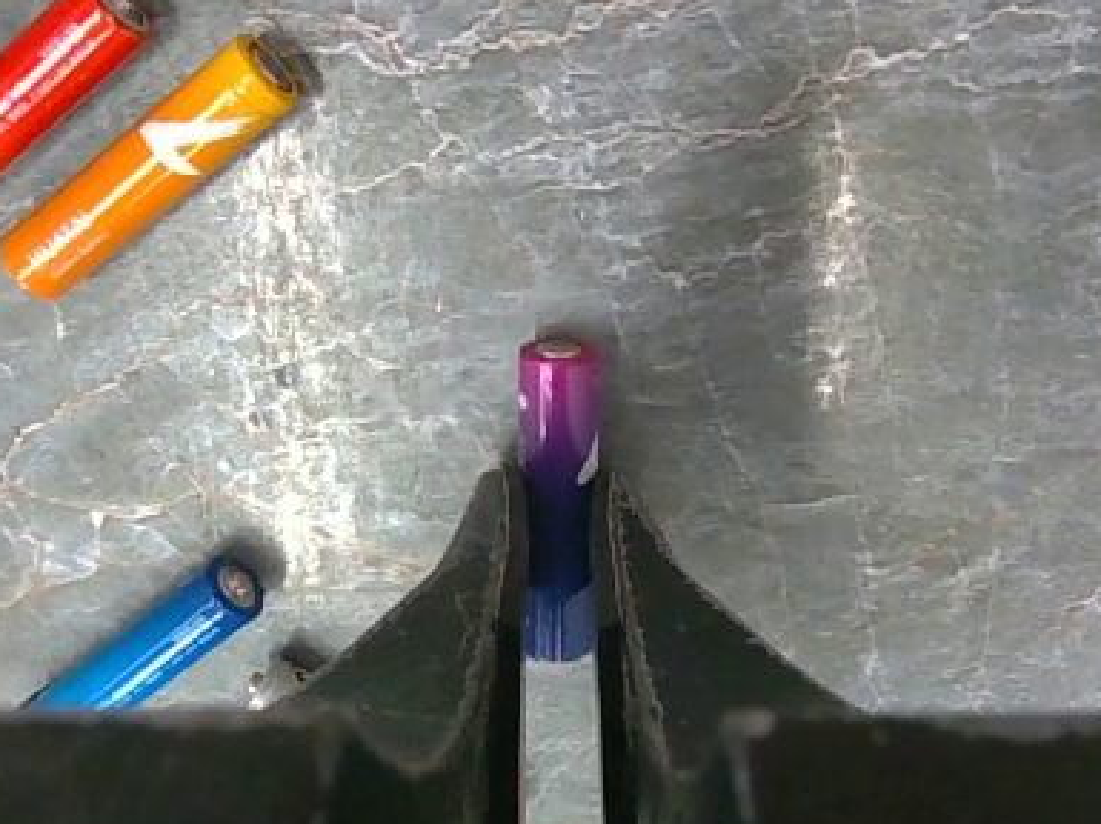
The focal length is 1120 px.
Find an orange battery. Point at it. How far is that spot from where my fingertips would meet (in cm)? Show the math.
Where the fingertips would meet: pixel (558, 496), depth ~ 14.9 cm
Orange battery: pixel (241, 92), depth ~ 13.0 cm
Ahead = object depth - fingertip depth = 13.0 - 14.9 = -1.9 cm
Right of the fingertips ~ -3.7 cm
Down from the fingertips ~ -4.9 cm
Distance = sqrt(ahead**2 + right**2 + down**2) = sqrt((-1.9)**2 + (-3.7)**2 + (-4.9)**2) = 6.4 cm
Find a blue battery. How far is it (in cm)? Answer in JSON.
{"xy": [215, 602], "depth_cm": 15.2}
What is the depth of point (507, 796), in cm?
9.9
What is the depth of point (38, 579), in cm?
16.4
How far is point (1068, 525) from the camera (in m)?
0.148
